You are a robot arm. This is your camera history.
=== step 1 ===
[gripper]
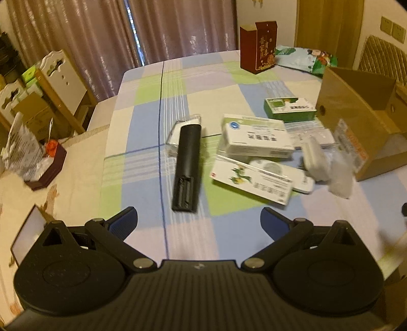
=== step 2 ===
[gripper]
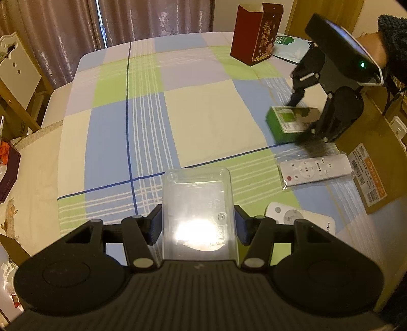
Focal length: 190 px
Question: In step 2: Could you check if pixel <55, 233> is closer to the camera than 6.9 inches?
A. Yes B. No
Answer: B

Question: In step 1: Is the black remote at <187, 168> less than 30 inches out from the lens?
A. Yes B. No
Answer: A

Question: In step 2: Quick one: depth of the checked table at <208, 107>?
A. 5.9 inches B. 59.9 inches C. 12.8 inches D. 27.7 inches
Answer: C

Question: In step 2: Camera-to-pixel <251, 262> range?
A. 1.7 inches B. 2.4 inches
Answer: B

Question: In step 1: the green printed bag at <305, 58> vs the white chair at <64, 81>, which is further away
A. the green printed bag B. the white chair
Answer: B

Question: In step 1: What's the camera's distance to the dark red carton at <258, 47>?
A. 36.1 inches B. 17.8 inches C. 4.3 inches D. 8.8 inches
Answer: B

